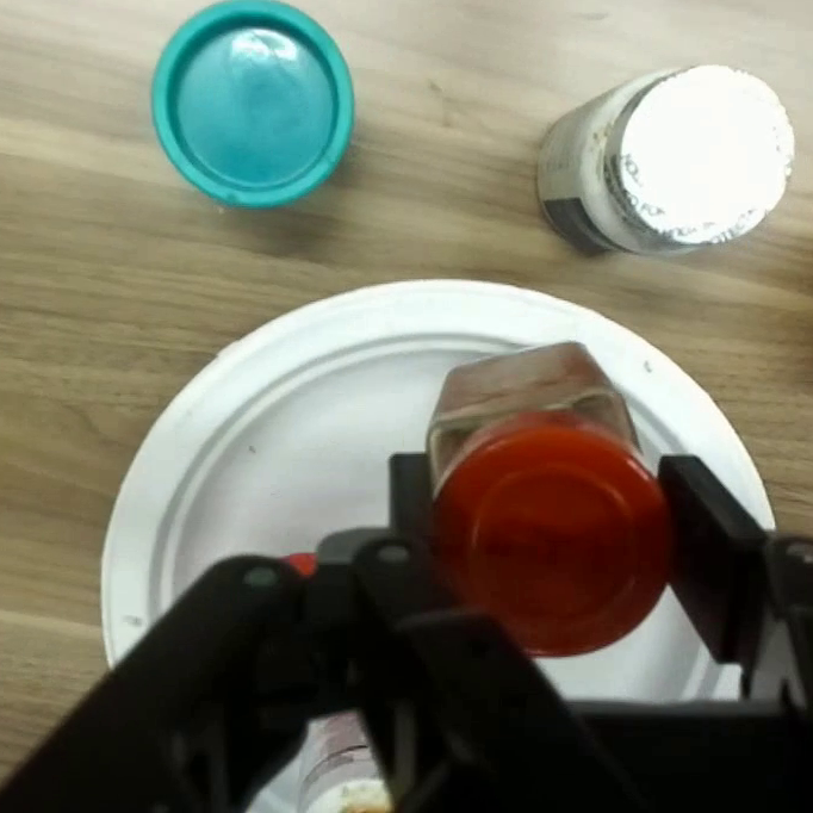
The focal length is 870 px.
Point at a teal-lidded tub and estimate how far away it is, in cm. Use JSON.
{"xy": [253, 100], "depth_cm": 22.4}
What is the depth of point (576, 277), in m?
0.28
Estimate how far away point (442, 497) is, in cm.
15.6
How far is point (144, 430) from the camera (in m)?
0.29
